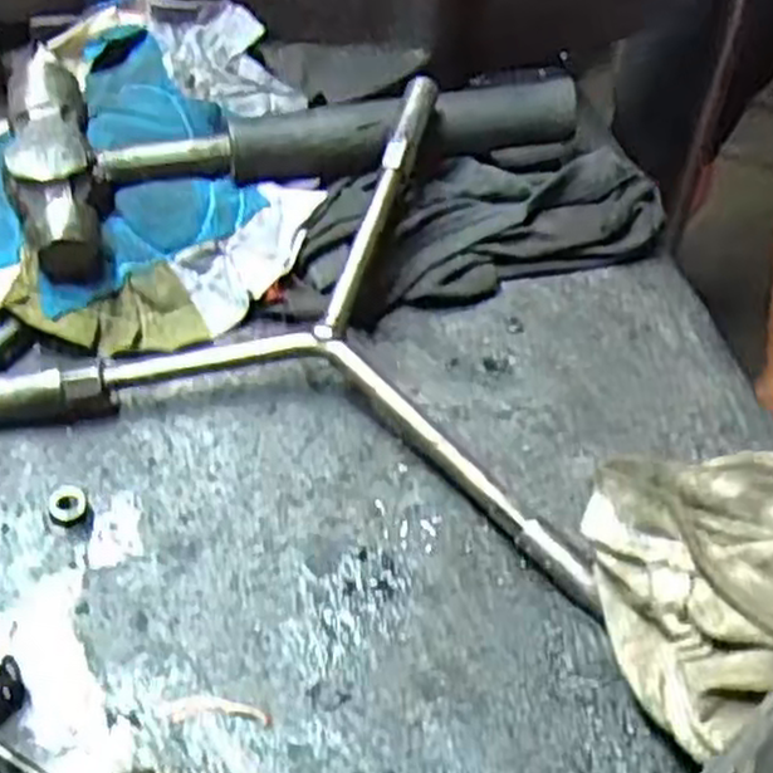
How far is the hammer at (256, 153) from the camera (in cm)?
41.7
